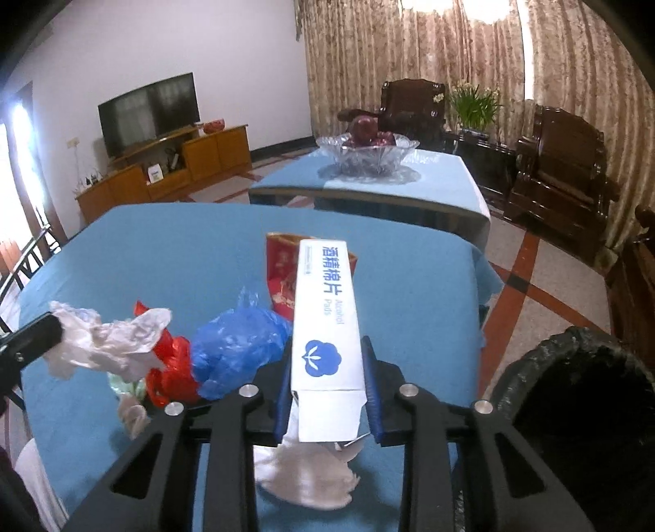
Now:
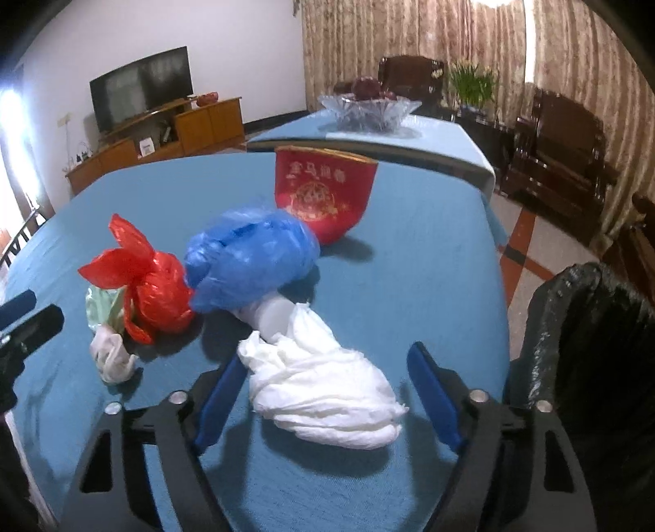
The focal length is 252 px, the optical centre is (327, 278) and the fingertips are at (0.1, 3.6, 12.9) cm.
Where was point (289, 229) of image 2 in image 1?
[273, 337]
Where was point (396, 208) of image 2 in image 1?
[385, 272]
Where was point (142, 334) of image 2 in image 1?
[162, 402]
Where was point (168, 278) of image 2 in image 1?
[186, 362]
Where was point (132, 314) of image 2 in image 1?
[153, 387]
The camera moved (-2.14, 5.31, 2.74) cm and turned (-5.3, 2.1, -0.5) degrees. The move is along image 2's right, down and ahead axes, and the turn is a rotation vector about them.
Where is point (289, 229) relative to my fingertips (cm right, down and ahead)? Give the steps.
In image 1: (273, 337)
Lens distortion: small
With the camera's turn undone = (273, 337) rotated by (5.3, -2.1, 0.5) degrees = (264, 313)
Parallax in y = 313 − 229 = 84 px
Pixels from centre = 313 − 278 = 35 px
Depth = (focal length × move down − pixels from centre × move ahead) ÷ parallax = (252 × 5.31 − 35 × 2.74) ÷ 84 = (1338.12 − 95.9) ÷ 84 = 1242.22 ÷ 84 = 14.8 cm
Right of the camera = (x − centre x) × depth ÷ focal length = (289 − 327) × 14.8 ÷ 252 = -2.2 cm
Down from the camera = (y − centre y) × depth ÷ focal length = (229 − 278) × 14.8 ÷ 252 = -2.9 cm
Offset = (right, down, depth) − fingertips = (-2.2, -2.9, 14.8) − (0.1, 3.6, 12.9) = (-2.3, -6.5, 1.9) cm
If I closed now, would that point be between the fingertips? no
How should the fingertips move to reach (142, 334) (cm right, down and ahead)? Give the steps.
In image 1: (162, 402)
Lens distortion: too large to triangulate
Depth ≈ 13.6 cm
Right of the camera ≈ -12.7 cm
Down from the camera ≈ 3.8 cm
Offset = (right, down, depth) − fingertips = (-12.7, 3.8, 13.6) − (0.1, 3.6, 12.9) = (-12.8, 0.2, 0.7) cm
If I closed now, would that point be between the fingertips? no
